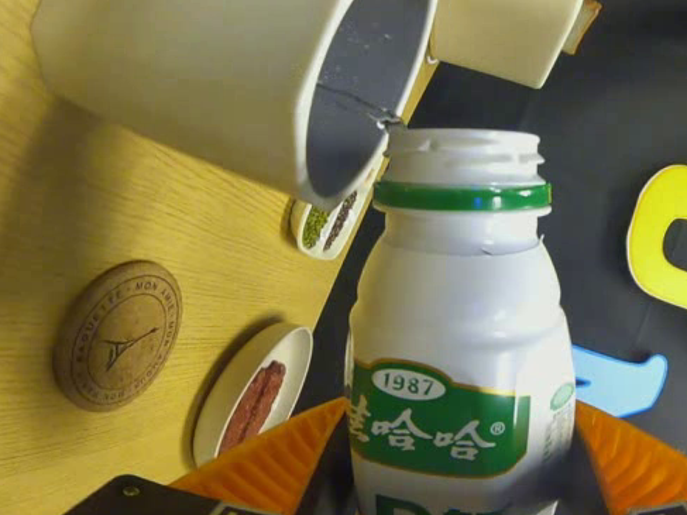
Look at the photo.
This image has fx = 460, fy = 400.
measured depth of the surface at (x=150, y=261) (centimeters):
23.0
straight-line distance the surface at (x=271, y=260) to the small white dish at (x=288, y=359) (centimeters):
12.2
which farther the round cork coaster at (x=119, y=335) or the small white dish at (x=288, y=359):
small white dish
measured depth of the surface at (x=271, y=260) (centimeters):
39.9
